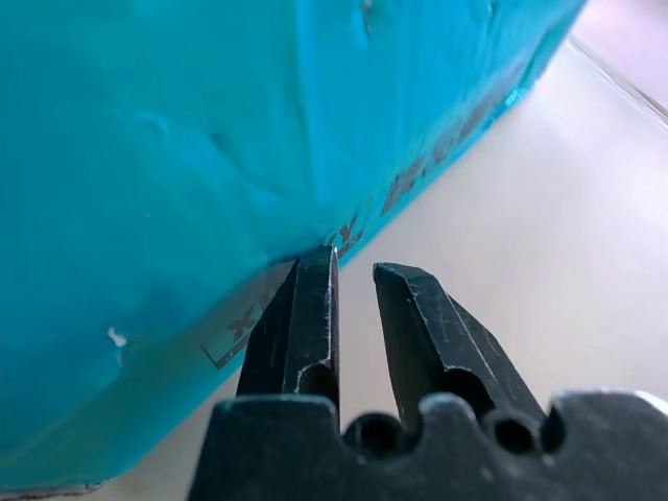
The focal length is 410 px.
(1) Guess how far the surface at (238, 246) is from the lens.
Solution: 8.0 cm
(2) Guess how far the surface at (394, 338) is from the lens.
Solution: 8.6 cm
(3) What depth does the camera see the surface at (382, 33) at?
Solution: 7.8 cm
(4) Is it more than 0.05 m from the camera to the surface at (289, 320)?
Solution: Yep
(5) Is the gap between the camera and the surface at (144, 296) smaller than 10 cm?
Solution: Yep
